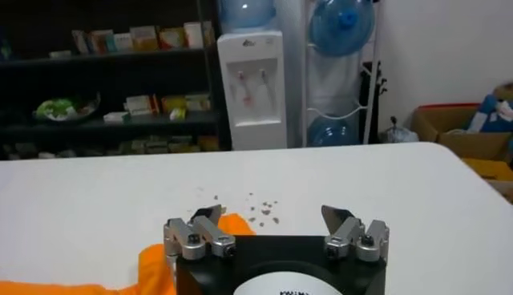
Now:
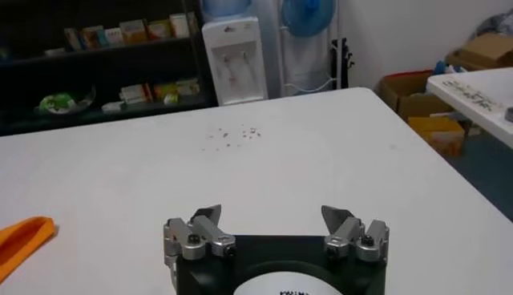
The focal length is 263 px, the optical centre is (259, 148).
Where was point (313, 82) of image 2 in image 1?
[338, 108]
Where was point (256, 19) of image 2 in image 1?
[279, 34]
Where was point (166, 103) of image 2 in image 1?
[172, 118]
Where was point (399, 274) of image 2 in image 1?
out of view
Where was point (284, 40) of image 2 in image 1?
[309, 59]
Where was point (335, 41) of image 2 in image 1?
[368, 64]
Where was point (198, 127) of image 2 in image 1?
[182, 188]
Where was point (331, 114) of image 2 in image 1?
[394, 192]
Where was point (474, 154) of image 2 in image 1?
out of view
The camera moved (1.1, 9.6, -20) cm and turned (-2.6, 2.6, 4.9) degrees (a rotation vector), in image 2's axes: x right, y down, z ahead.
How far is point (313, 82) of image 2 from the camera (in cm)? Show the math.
Match in image 1: (338, 108)
Lens distortion: small
Corrected for the turn = (338, 108) rotated by (2.6, -2.6, -4.9) degrees = (322, 90)
Shift in x = 322 - 313 = 9 px, too small to triangulate
Depth ≈ 188.8 cm
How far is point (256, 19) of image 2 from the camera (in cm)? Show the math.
Match in image 1: (279, 34)
Lens distortion: small
Corrected for the turn = (279, 34) rotated by (2.6, -2.6, -4.9) degrees = (257, 19)
Shift in x = 257 - 256 = 1 px, too small to triangulate
Depth ≈ 134.3 cm
